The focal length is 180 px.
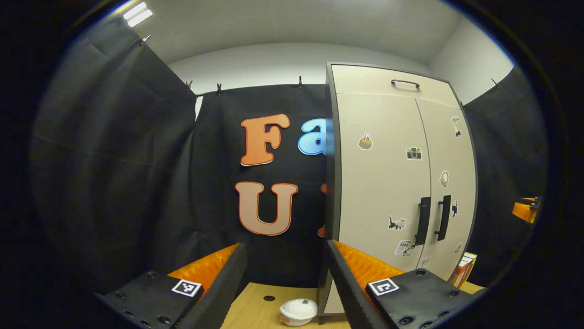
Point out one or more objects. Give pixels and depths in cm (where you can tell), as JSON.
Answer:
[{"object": "cardboard box", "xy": [462, 269]}, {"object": "tall beige shoe cabinet", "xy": [388, 185], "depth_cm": 45.2}]

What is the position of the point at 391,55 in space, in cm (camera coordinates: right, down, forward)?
(143.2, -174.6, 167.4)

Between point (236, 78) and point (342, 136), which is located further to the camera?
point (236, 78)

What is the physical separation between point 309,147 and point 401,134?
0.524 meters

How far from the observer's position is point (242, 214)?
35.15 inches

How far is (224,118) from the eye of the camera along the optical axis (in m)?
1.009

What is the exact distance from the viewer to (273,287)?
76.0 centimetres

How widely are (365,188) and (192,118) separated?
105.3 cm

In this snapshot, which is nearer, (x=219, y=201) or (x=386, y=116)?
(x=386, y=116)

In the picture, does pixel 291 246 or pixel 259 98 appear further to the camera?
pixel 259 98

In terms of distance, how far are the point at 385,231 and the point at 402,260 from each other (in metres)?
0.162

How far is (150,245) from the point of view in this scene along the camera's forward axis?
1.621ft

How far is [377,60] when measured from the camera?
1.683 m

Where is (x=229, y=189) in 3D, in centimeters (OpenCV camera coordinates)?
(-34.9, 16.3, 91.9)

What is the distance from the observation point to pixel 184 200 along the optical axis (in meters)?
0.748

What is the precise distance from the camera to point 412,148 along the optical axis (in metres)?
0.458

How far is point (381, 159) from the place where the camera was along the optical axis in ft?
1.536

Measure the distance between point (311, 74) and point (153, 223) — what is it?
203.3 cm
